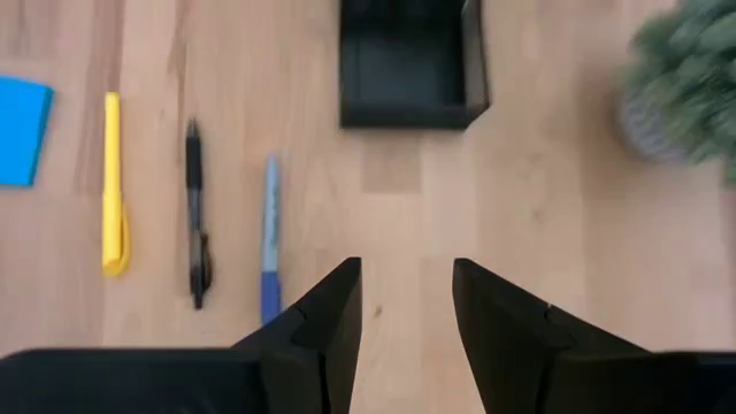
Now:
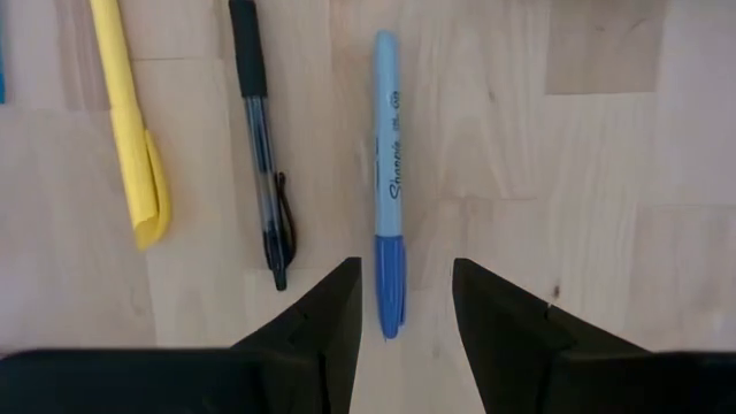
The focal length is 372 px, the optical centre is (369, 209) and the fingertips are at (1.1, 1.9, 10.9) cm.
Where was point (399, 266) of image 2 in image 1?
[274, 291]
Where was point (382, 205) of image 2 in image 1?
[266, 253]
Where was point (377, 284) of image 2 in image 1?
[261, 303]
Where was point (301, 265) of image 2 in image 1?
[213, 293]
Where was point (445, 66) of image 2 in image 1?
[306, 175]
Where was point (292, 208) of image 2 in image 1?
[211, 256]
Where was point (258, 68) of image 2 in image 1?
[197, 171]
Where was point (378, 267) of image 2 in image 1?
[262, 291]
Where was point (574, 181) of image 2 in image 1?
[382, 241]
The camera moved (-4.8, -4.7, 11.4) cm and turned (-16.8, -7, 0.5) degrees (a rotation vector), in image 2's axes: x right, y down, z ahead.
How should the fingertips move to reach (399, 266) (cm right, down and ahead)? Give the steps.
Same point in image 1: (274, 291)
Lens distortion: small
With the camera's turn undone = (274, 291) rotated by (16.8, 7, -0.5) degrees = (323, 180)
Shift in y = 180 - 266 = -86 px
Pixels from centre = 180 - 209 = -29 px
Depth = (focal length · move down - pixels from centre · move ahead) / shift = (372 · (-4.7) - (-29) · 11.4) / (-86) = (-1748.4 - (-330.6)) / (-86) = -1417.8 / (-86) = 16.5 cm
Right of the camera = (x - centre x) · depth / focal length = (399 - 369) · 16.5 / 372 = 1.3 cm
Down from the camera = (y - centre y) · depth / focal length = (266 - 209) · 16.5 / 372 = 2.5 cm
From the fingertips = (right, down, depth) - fingertips = (1.3, 2.5, 16.5) - (1.1, 1.9, 10.9) = (0.2, 0.6, 5.6) cm
Between the fingers? no
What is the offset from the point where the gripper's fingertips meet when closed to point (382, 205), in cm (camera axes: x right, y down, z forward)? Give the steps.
Same point in image 1: (266, 253)
Lens distortion: small
With the camera's turn undone = (266, 253) rotated by (16.8, 7, -0.5) degrees = (313, 144)
Shift in x = 313 - 382 = -69 px
Pixels from centre = 313 - 369 = -56 px
Depth = (focal length · move right - pixels from centre · move ahead) / shift = (372 · (-4.8) - (-56) · 11.4) / (-69) = (-1785.6 - (-638.4)) / (-69) = -1147.2 / (-69) = 16.6 cm
Right of the camera = (x - centre x) · depth / focal length = (382 - 369) · 16.6 / 372 = 0.6 cm
Down from the camera = (y - centre y) · depth / focal length = (205 - 209) · 16.6 / 372 = -0.2 cm
From the fingertips = (right, down, depth) - fingertips = (0.6, -0.2, 16.6) - (1.1, 1.9, 10.9) = (-0.5, -2.1, 5.7) cm
Between the fingers? no
